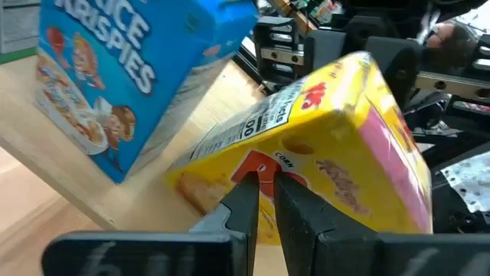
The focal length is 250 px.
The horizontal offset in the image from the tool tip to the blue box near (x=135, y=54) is 5.6 centimetres to the left.
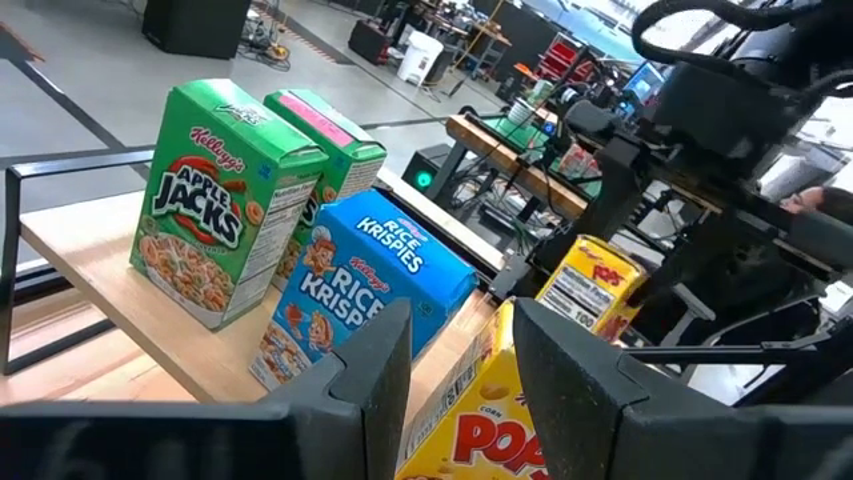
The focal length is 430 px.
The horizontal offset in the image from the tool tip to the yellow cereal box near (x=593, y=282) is 9.9 centimetres to the right.
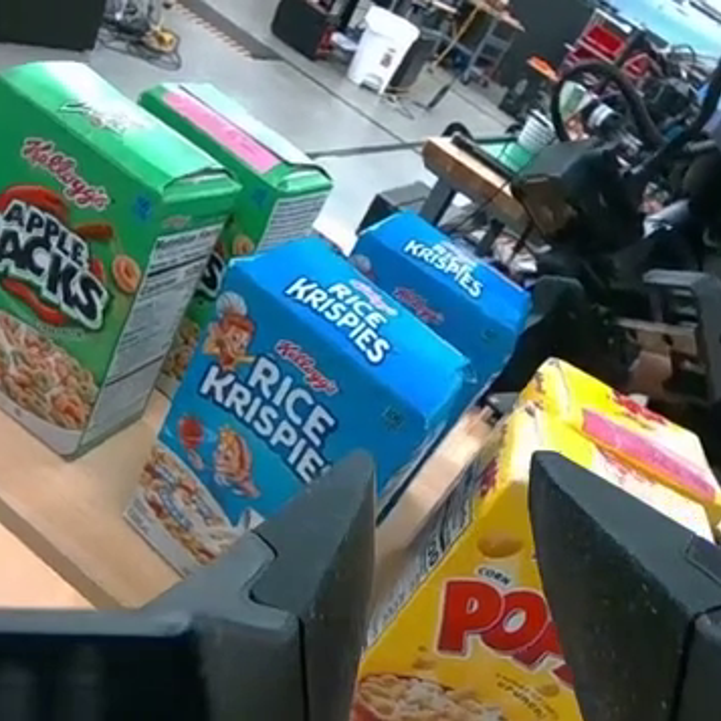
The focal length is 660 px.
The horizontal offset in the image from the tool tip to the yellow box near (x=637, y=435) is 6.8 centimetres to the right.
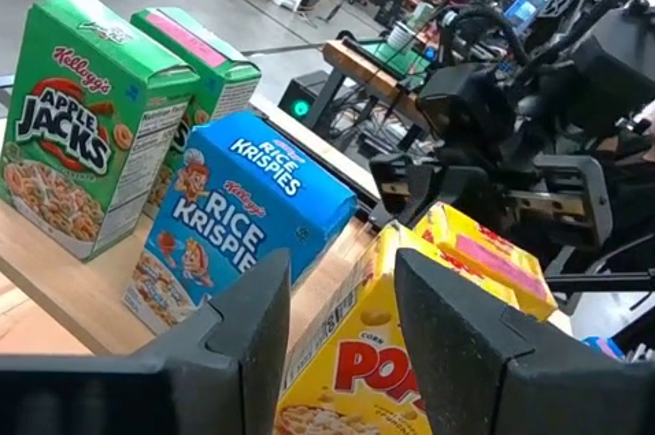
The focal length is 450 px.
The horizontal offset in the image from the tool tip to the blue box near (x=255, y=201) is 3.3 centimetres to the left.
